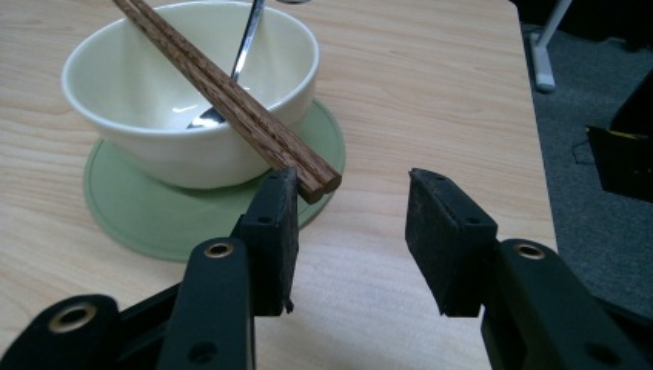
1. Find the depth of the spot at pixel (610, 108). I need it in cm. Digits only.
131
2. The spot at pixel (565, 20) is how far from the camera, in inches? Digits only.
65
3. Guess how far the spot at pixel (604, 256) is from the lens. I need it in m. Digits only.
0.90
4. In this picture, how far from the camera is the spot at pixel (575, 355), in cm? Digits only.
5
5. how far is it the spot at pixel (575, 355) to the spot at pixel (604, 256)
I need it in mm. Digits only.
1129
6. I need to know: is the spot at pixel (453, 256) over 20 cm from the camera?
no
